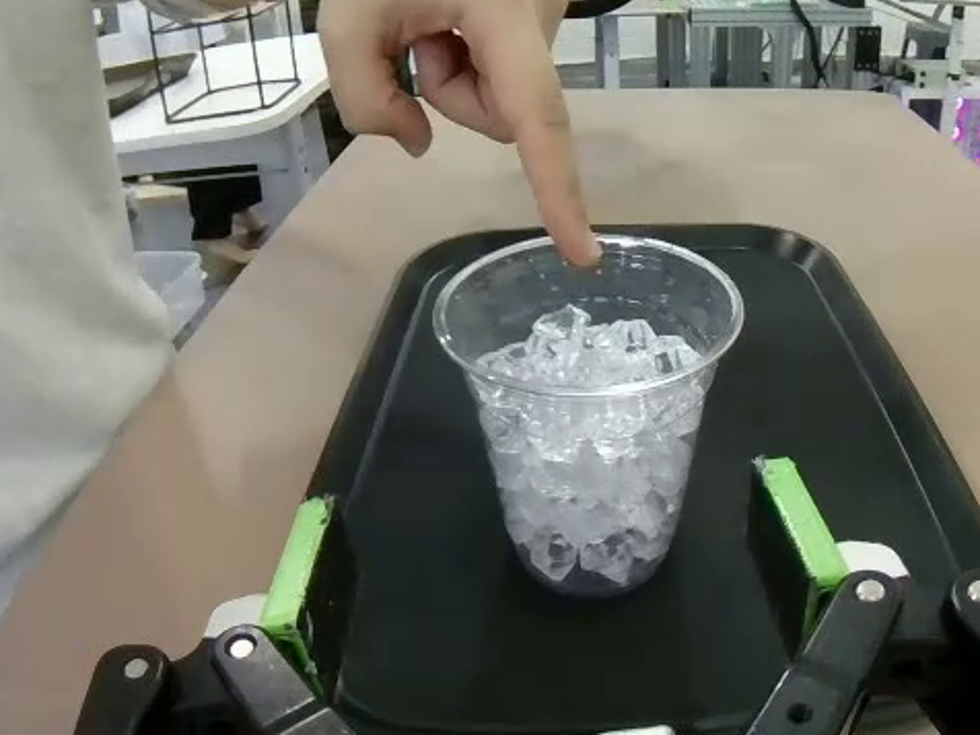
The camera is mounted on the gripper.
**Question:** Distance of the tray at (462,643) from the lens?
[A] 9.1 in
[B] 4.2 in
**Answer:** [A] 9.1 in

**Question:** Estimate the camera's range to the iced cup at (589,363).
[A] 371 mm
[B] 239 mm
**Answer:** [B] 239 mm

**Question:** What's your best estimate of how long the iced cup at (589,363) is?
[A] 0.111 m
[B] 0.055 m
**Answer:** [A] 0.111 m

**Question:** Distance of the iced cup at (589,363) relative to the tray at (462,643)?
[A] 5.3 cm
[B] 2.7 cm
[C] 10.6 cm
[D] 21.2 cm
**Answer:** [C] 10.6 cm

